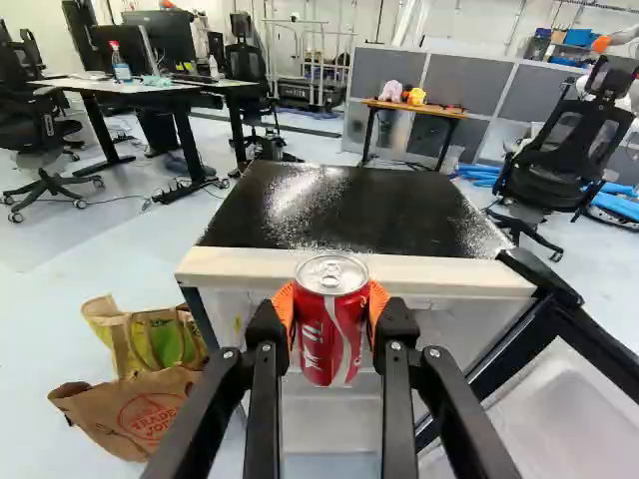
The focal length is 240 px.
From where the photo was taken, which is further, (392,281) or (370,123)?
(370,123)

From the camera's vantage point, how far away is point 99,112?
2.042 m

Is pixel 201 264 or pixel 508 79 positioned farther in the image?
pixel 508 79

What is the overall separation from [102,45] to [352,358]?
2.706m

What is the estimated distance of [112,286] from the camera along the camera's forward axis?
1216 millimetres

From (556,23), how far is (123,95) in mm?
8872

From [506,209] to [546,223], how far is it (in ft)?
1.150

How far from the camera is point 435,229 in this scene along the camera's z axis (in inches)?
15.03

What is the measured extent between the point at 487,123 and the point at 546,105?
0.539 metres

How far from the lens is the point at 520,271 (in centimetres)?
31.0

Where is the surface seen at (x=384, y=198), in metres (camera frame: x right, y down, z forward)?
(0.107, -0.102, 0.457)

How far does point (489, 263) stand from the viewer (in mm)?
323

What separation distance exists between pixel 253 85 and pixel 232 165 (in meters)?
0.974

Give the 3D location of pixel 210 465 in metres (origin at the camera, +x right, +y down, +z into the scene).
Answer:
(-0.049, 0.088, 0.096)

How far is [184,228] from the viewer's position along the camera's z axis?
1.656 metres

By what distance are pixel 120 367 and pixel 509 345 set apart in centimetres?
116.8

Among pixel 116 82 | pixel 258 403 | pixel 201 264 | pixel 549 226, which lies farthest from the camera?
pixel 549 226

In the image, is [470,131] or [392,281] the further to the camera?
[470,131]

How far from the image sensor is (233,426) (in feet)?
2.671

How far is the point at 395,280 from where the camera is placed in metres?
0.282

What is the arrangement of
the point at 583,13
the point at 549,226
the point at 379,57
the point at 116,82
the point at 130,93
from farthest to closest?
the point at 583,13 → the point at 379,57 → the point at 549,226 → the point at 116,82 → the point at 130,93

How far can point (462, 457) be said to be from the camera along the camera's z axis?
0.087m

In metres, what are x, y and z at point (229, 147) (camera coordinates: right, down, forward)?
(-1.333, -1.386, 3.162)
